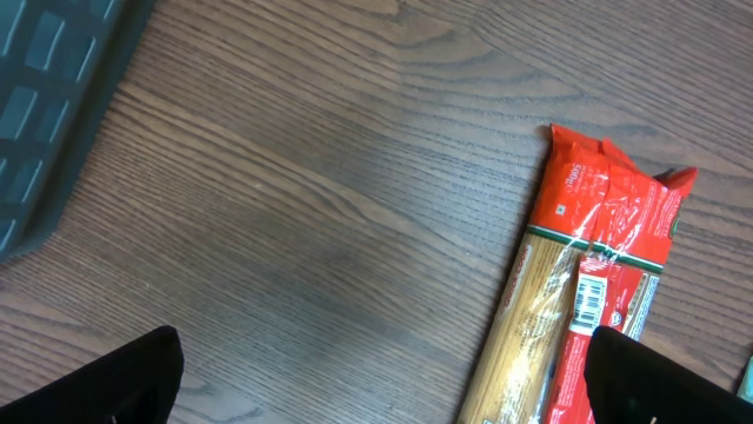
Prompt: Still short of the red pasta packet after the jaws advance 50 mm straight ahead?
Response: Yep.

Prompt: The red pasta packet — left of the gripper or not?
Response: Nope.

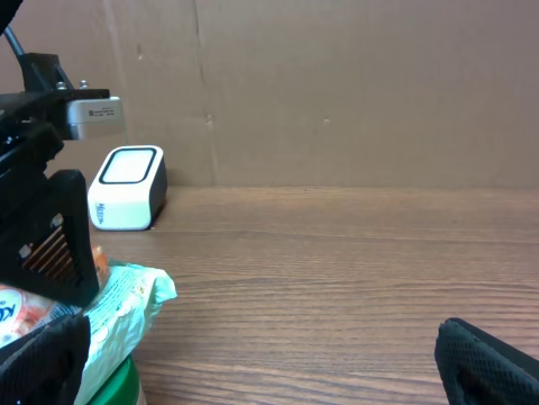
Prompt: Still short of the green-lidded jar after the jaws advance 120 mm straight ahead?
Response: Nope.

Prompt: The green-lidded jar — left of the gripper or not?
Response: Yep.

